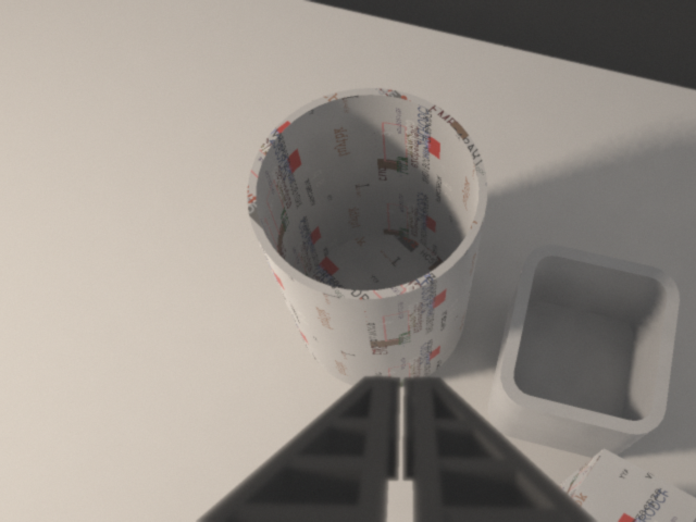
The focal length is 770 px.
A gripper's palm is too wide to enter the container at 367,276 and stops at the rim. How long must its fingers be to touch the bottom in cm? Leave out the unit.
16

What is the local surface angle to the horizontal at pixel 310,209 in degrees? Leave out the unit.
90

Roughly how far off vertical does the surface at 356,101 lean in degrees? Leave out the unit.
1

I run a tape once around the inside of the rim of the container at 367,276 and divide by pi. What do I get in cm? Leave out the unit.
11

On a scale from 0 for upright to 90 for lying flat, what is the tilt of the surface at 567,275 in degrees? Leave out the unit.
0

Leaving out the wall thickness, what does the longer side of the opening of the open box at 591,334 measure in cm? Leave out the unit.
8

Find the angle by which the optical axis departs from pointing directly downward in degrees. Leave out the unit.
24

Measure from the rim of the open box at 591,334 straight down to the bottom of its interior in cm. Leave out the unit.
7

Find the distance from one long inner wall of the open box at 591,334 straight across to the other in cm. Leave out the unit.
7

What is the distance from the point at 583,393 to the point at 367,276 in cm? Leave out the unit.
16

